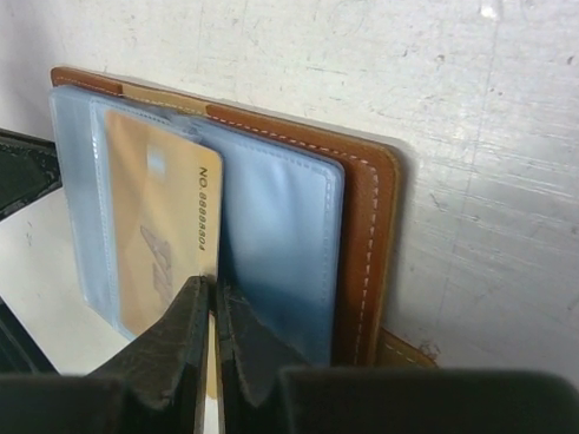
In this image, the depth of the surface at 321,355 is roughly 12 centimetres.
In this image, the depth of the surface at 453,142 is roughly 10 centimetres.
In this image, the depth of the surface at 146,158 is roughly 15 centimetres.
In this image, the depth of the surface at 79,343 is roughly 29 centimetres.
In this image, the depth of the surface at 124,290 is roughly 19 centimetres.
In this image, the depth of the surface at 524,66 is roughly 8 centimetres.
